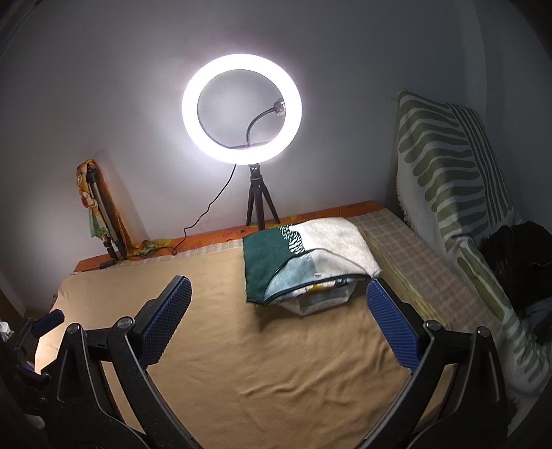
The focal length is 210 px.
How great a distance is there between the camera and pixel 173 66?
1.162 feet

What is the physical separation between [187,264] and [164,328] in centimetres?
47.8

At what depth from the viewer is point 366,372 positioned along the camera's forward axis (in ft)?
0.836

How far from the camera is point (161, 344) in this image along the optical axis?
0.068 metres

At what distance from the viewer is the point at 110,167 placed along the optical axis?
44.3 cm

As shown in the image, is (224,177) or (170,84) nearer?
(170,84)

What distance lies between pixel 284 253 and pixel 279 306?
112mm

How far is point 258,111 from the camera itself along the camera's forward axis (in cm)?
43.5

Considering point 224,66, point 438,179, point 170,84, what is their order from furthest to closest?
point 438,179 > point 170,84 > point 224,66

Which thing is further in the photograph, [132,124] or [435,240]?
[435,240]

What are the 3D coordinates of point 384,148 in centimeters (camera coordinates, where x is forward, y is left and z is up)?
(60.9, -36.2, 23.7)

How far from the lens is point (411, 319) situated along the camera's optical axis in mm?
66

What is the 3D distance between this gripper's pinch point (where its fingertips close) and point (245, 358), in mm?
270

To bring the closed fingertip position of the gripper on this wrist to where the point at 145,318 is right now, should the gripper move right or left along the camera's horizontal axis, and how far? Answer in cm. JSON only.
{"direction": "left", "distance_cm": 5.3}

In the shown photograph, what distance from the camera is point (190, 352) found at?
30.8 cm

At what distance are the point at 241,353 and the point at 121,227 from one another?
49.6cm

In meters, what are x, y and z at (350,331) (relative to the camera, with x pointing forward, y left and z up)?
(0.326, -0.135, -0.202)

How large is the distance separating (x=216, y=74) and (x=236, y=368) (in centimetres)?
53.0

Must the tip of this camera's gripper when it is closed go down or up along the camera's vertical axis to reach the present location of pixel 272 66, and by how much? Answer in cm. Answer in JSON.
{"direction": "up", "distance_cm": 31.2}

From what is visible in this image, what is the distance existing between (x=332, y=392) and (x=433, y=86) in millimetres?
940

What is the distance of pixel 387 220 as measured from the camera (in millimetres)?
595

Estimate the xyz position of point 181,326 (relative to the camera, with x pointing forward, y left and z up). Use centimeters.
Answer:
(35.6, 19.0, -21.5)

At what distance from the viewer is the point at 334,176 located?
62.9cm

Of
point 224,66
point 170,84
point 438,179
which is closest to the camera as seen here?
point 224,66

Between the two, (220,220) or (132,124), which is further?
(220,220)

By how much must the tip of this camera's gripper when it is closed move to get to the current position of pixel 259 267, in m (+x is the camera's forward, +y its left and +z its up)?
(0.278, 0.034, -0.058)

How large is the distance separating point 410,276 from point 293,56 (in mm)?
600
